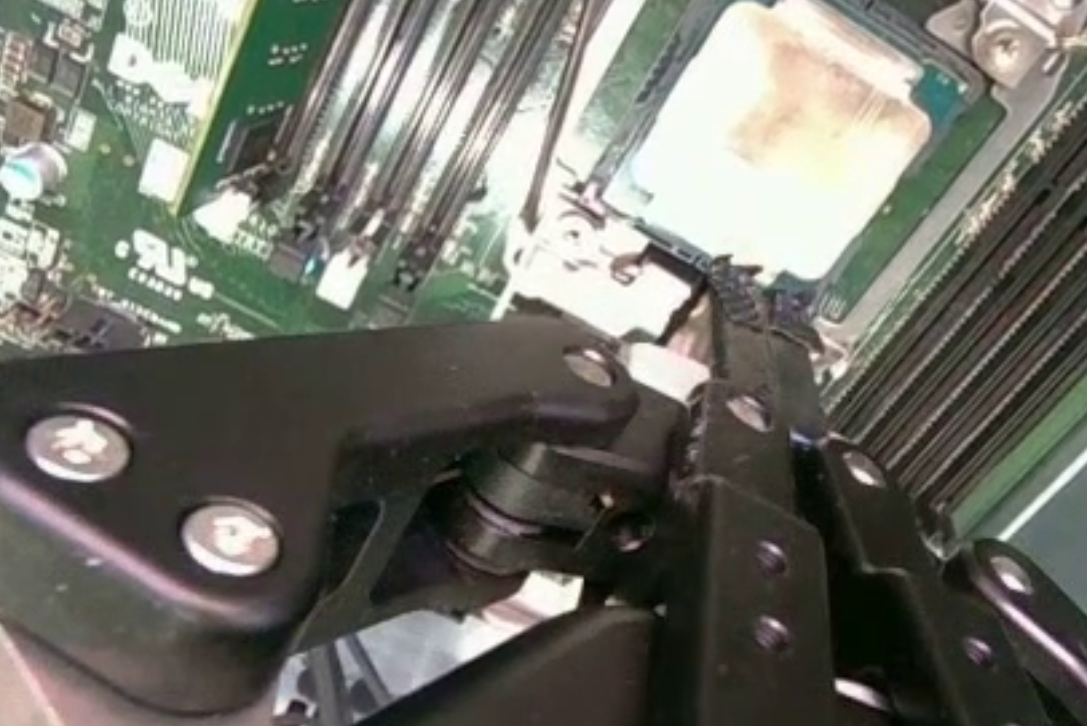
[request] Does the cpu have a width larger than 20 mm? True or false?
[reply] true
